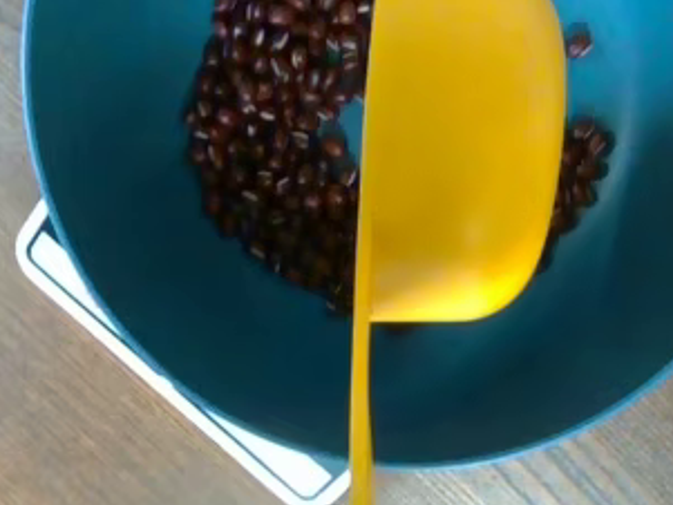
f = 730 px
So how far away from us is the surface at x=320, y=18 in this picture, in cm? The surface at x=320, y=18 lies at roughly 21 cm from the camera.
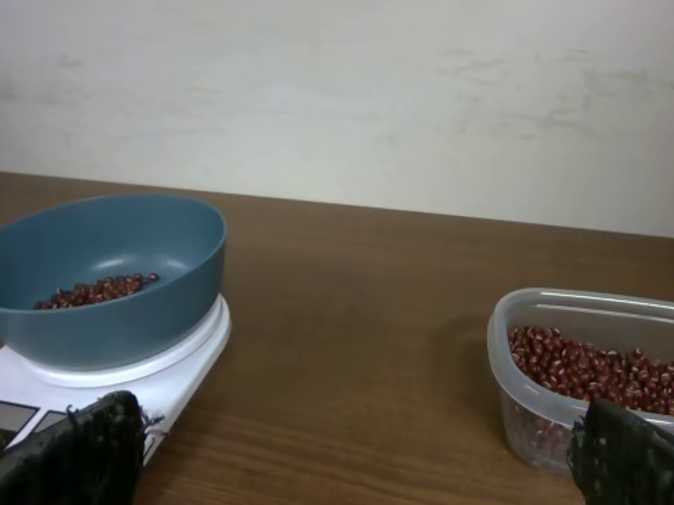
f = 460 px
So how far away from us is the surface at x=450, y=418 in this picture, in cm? The surface at x=450, y=418 lies at roughly 31 cm from the camera.
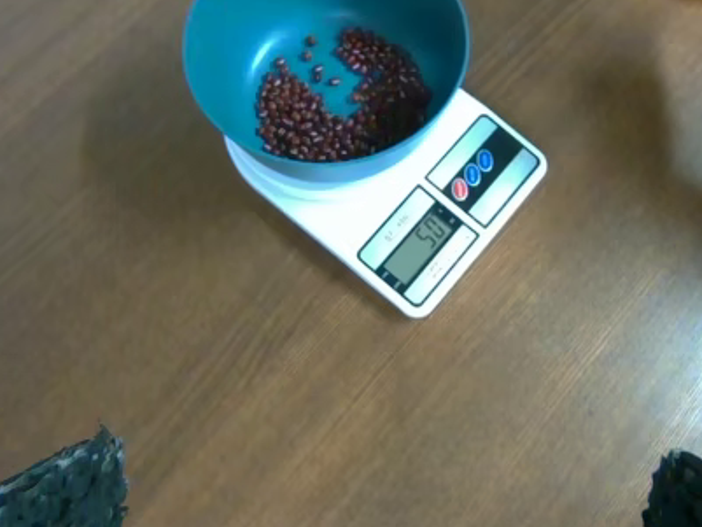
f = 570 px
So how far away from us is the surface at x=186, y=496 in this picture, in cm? The surface at x=186, y=496 lies at roughly 37 cm from the camera.
